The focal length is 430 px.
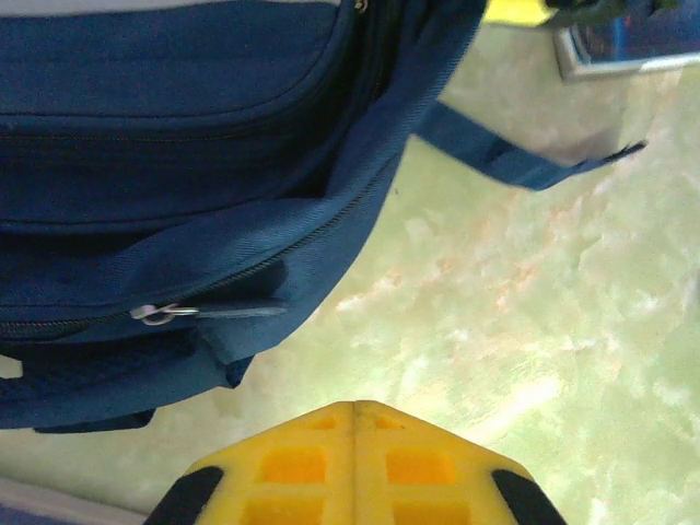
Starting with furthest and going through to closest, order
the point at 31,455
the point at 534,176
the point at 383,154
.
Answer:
the point at 534,176
the point at 31,455
the point at 383,154

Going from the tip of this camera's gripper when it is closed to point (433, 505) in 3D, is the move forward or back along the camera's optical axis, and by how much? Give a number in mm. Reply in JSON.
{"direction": "back", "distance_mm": 39}

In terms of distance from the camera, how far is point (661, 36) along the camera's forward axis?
0.266 metres

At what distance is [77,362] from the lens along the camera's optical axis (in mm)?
164

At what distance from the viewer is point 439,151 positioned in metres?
0.255

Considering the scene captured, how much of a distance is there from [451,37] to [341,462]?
0.438 feet

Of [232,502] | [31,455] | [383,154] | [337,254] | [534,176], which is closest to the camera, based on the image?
[232,502]

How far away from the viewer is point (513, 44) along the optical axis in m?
0.266

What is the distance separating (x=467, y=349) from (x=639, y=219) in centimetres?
14.1

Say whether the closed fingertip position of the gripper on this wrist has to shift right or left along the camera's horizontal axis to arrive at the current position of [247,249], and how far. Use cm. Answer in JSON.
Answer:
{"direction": "left", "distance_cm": 3.3}

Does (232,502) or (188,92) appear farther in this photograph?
(188,92)

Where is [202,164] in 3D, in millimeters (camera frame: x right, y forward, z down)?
(-61, 178, -41)

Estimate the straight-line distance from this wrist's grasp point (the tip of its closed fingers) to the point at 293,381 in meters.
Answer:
0.147

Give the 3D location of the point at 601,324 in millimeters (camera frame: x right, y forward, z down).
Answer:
(155, 263, 38)

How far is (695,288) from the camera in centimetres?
27.4

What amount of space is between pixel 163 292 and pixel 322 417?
0.084 m

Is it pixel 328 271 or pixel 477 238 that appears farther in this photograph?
pixel 477 238

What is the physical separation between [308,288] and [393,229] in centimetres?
10.0

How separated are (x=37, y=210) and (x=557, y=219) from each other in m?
0.269

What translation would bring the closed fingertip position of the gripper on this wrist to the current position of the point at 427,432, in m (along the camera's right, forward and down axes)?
(0.012, -0.022, -0.001)

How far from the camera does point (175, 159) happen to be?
6.97 inches

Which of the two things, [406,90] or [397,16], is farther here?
[397,16]

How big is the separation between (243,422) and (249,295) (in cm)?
10.9

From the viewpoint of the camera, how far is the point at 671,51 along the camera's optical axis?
267mm

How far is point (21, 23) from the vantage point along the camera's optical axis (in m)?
0.170

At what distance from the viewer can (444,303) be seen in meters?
0.249

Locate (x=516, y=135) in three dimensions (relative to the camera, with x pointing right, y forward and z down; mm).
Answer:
(102, 263, -78)
